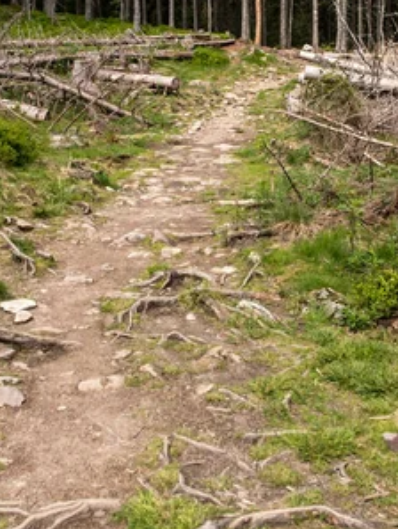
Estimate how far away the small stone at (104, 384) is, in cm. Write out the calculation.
Edges: (77, 386), (124, 380)
Real size ≈ 36.0 cm
Size in pixels = √((124 − 77)² + (386 − 380)²) = 47 px
Focal length ≈ 700 px
Distance from the camera = focal length × real size / size in pixels = 700 × 36.0 / 47 = 536.2 cm
